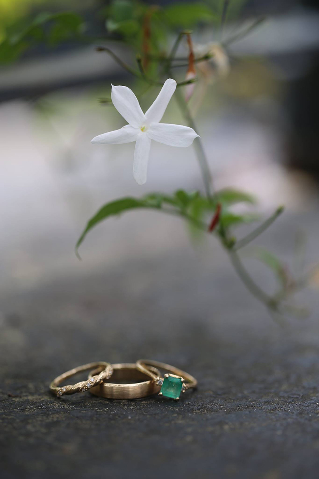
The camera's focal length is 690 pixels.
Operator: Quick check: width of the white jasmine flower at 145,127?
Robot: The white jasmine flower at 145,127: about 2.9 cm.
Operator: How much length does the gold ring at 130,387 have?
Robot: Around 2.3 cm, longest side.
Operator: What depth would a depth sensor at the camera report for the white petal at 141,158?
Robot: About 19.7 cm from the camera.
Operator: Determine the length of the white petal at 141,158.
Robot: My estimate is 1.5 cm.
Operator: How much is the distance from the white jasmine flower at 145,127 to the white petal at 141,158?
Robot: Just about 1.1 cm.
